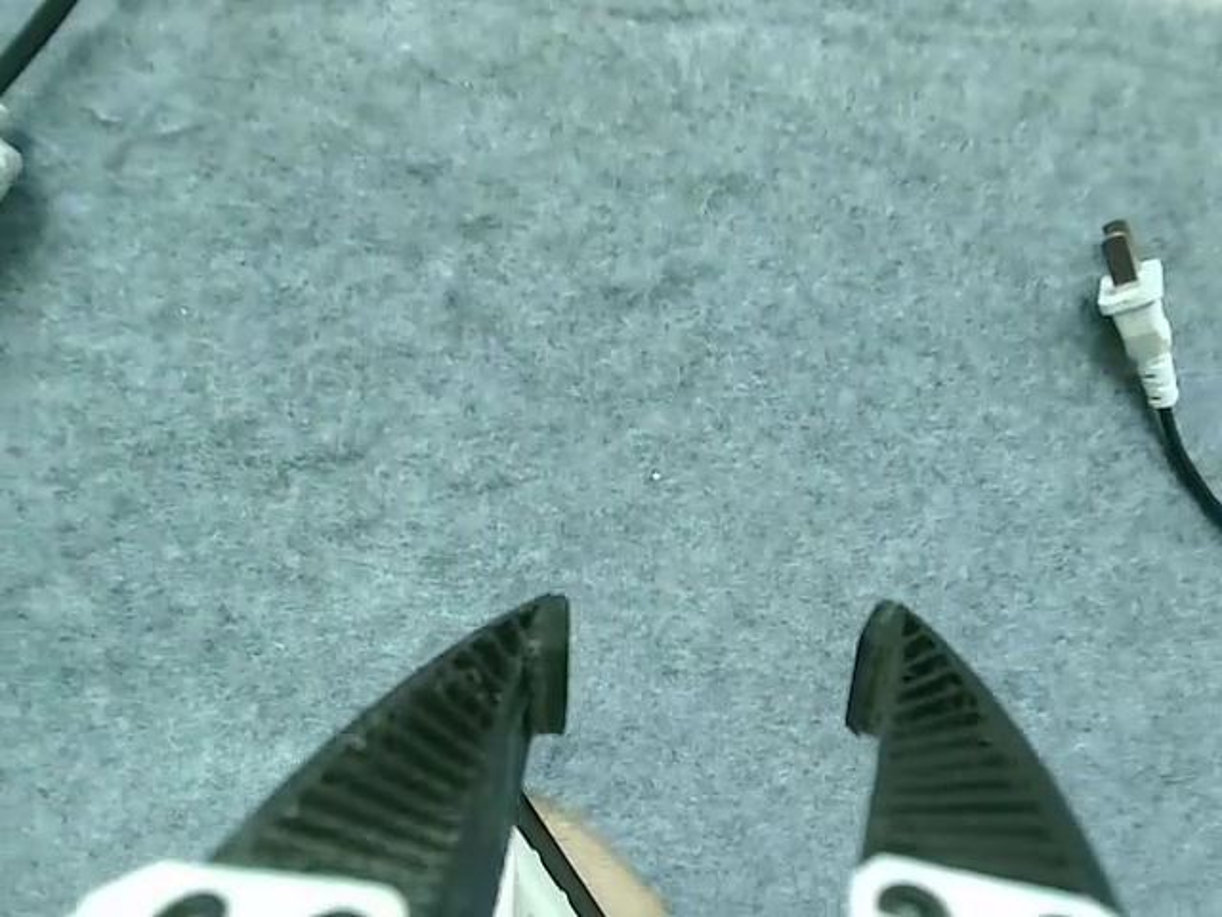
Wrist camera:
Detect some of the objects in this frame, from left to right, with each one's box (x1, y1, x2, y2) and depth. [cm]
white power plug: [0, 105, 23, 201]; 20.5 cm
white power plug: [1098, 220, 1180, 411]; 22.5 cm

